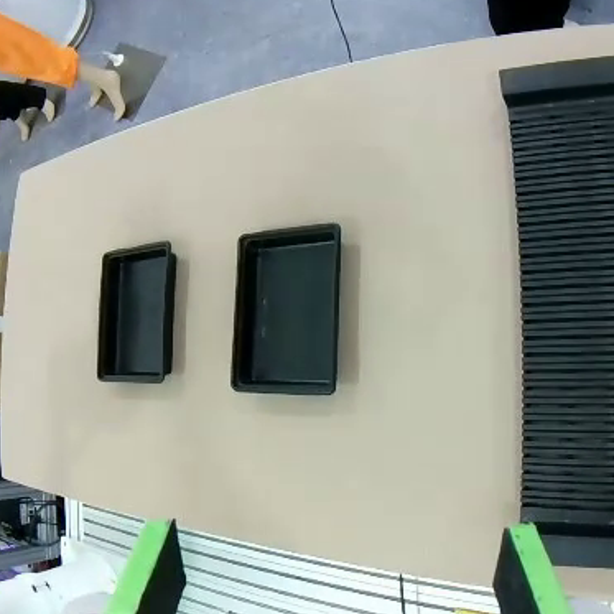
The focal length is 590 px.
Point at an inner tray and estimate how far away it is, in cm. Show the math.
Location: (135, 349)
Endpoints: (134, 380), (139, 247)
Span in the image = sqrt((139 - 134)^2 + (380 - 247)^2) = 133 px
Real span ≈ 19.0 cm
Distance from the camera = focal length * real span / span in the image = 590 * 19.0 / 133 = 84.3 cm
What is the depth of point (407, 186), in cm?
62.2
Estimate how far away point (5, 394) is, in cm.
100.1
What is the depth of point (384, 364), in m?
0.633
